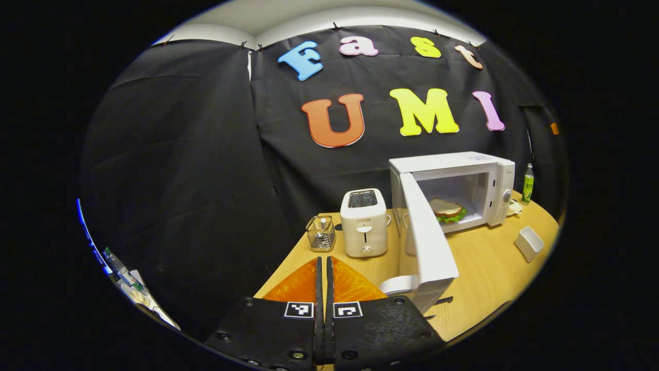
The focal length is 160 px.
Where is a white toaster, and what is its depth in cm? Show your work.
Location: (364, 218)
Endpoints: (341, 226), (387, 220)
Apparent size = sqrt((387 - 341)^2 + (226 - 220)^2) = 46 px
True size ≈ 11.2 cm
Distance = focal length * true size / apparent size = 160 * 11.2 / 46 = 39.0 cm
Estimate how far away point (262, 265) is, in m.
0.699
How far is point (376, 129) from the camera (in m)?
0.713
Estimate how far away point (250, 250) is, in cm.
66.0
